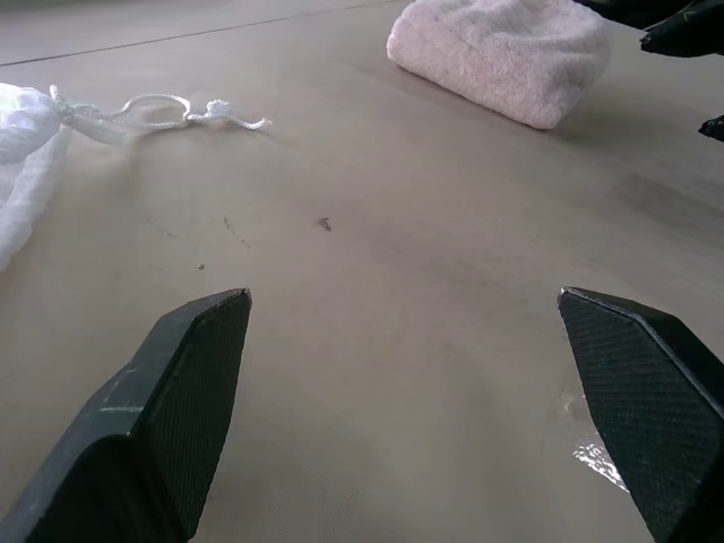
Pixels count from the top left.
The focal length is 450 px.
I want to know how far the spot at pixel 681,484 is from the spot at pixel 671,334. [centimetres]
Looks like 2.2cm.
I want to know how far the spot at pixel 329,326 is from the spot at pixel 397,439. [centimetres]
Looks like 4.2cm.
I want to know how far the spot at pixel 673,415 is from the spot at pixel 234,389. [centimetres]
Looks like 7.6cm.
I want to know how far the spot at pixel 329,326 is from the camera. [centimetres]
Depth: 14.3cm.
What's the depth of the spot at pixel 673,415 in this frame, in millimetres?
Looks like 65mm.
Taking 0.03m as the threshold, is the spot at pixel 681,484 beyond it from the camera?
yes
